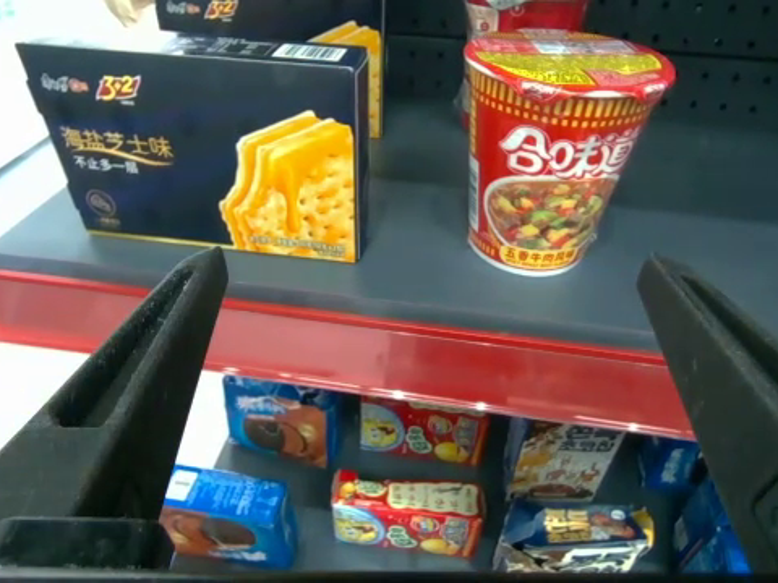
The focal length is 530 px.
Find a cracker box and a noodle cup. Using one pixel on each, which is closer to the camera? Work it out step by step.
Cracker box: pixel (196, 154), depth: about 32.2 cm
Noodle cup: pixel (566, 154), depth: about 27.6 cm
Compare the depths: 27.6 < 32.2
Closer to the camera: noodle cup
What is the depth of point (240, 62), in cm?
28.4
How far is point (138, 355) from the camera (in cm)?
9.2
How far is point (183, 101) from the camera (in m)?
0.303
